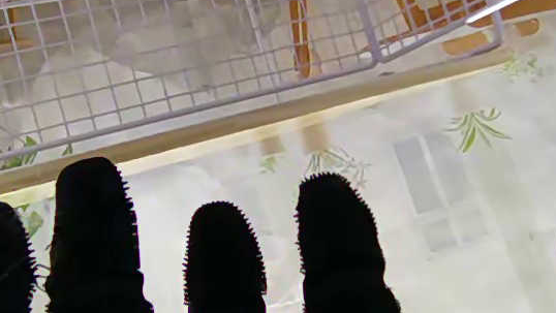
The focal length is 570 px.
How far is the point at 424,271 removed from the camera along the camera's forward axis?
696mm

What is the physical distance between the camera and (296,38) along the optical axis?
0.729 metres

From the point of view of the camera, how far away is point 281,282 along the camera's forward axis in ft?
2.188

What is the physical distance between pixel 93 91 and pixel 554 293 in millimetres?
619

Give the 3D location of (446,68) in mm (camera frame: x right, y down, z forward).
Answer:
(75, -39, 255)

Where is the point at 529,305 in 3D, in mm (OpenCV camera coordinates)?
(309, 183, 704)

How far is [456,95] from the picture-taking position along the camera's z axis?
752 millimetres

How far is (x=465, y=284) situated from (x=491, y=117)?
0.724 feet

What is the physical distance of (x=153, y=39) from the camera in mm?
695

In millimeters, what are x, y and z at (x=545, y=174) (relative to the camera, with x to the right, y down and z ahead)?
(345, 23, 744)

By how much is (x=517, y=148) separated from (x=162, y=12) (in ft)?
1.601

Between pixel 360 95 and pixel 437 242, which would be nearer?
pixel 360 95

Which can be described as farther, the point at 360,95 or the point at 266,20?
the point at 266,20

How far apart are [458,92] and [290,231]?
0.292 m

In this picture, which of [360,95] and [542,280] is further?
[542,280]

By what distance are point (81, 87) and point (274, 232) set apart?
0.291 metres

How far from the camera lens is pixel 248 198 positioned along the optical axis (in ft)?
2.230

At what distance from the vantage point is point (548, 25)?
79.4 cm

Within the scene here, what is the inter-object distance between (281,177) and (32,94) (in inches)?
12.43

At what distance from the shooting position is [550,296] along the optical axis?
0.710 meters

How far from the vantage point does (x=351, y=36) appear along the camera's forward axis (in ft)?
2.440
